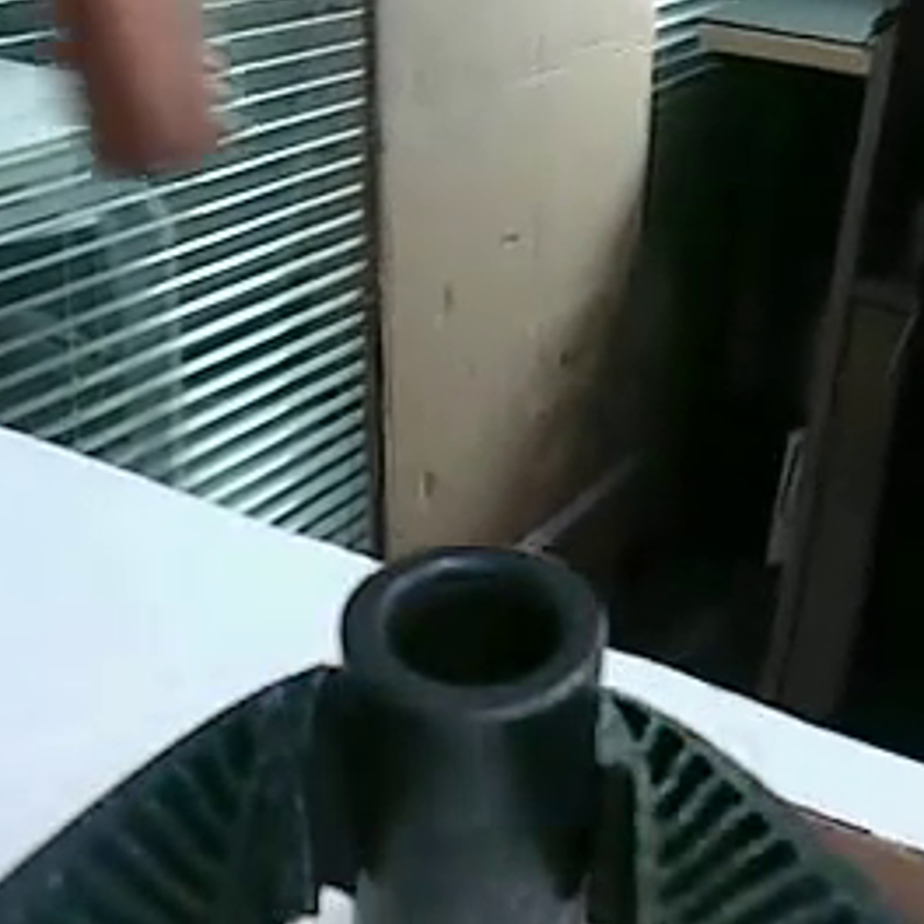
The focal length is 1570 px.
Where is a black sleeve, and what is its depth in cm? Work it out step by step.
Pixel: (474, 771)
Edges: (358, 789), (600, 789)
Apparent size = 600 - 358 = 242 px
Actual size ≈ 1.9 cm
Depth = focal length * actual size / apparent size = 1570 * 1.9 / 242 = 12.3 cm
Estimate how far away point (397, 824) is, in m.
0.125
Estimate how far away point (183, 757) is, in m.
0.118
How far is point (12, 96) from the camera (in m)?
0.996
